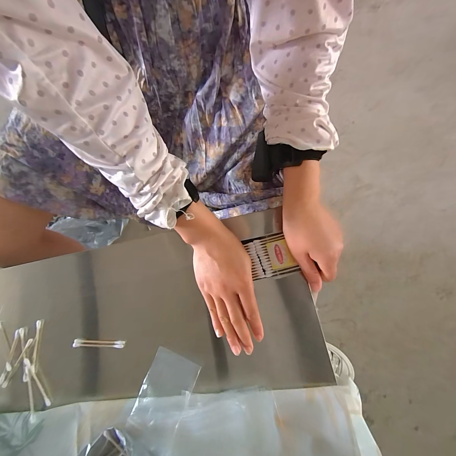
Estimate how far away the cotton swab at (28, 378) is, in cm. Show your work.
Opposite edges: (25, 357), (47, 406)
True size ≈ 7.5 cm
Size in the image = √((47 - 25)² + (406 - 357)²) = 54 px
Focal length ≈ 230 px
Distance = focal length × true size / size in the image = 230 × 7.5 / 54 = 31.9 cm
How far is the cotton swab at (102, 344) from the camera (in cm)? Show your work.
Opposite edges: (73, 343), (125, 344)
True size ≈ 7.4 cm
Size in the image = √((125 - 73)² + (344 - 343)²) = 52 px
Distance = focal length × true size / size in the image = 230 × 7.4 / 52 = 32.7 cm
